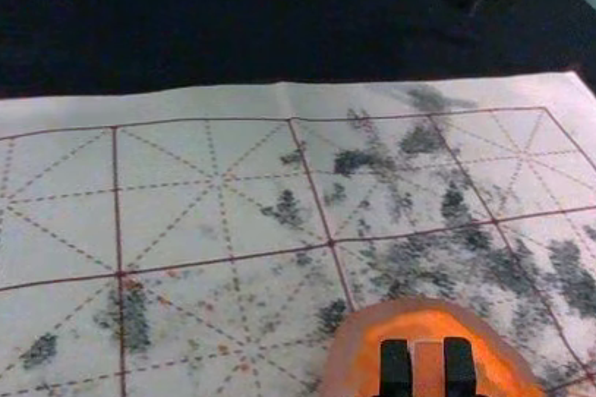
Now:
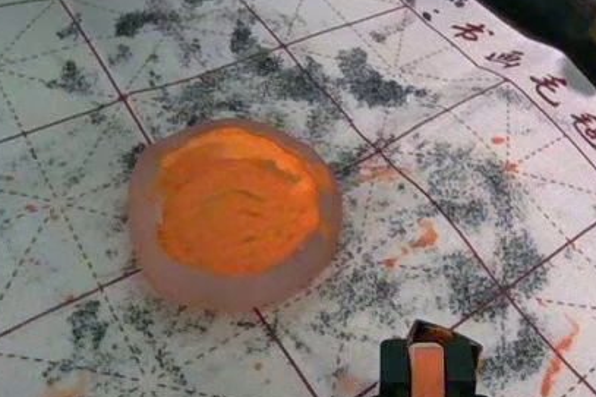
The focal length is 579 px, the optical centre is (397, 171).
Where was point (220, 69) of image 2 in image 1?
[428, 233]
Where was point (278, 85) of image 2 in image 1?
[486, 266]
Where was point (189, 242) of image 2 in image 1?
out of view
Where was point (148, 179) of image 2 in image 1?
[349, 351]
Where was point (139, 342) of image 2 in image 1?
out of view
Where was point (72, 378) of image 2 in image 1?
out of view
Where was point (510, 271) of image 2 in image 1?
out of view
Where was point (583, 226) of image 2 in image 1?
out of view
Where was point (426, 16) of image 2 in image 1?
out of view
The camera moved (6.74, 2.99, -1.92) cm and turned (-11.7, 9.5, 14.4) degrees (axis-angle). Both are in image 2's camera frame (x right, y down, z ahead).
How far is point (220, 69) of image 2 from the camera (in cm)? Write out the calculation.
Match in image 1: (428, 233)
Lens distortion: small
Without the rotation = (428, 233) rotated by (11.7, -9.5, -14.4) degrees = (332, 118)
Parallax in x = 332 - 220 = 112 px
Pixels from centre = 332 - 397 = -65 px
Depth = (focal length * move right - pixels from centre * move ahead) / parallax = (579 * 6.74 - (-65) * (-1.92)) / 112 = (3902.46 - 124.8) / 112 = 3777.66 / 112 = 33.7 cm
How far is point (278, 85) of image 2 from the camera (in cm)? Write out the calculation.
Match in image 1: (486, 266)
Lens distortion: small
Without the rotation = (486, 266) rotated by (11.7, -9.5, -14.4) degrees = (395, 135)
Parallax in x = 395 - 278 = 117 px
Pixels from centre = 395 - 397 = -2 px
Depth = (focal length * move right - pixels from centre * move ahead) / parallax = (579 * 6.74 - (-2) * (-1.92)) / 117 = (3902.46 - 3.84) / 117 = 3898.62 / 117 = 33.3 cm
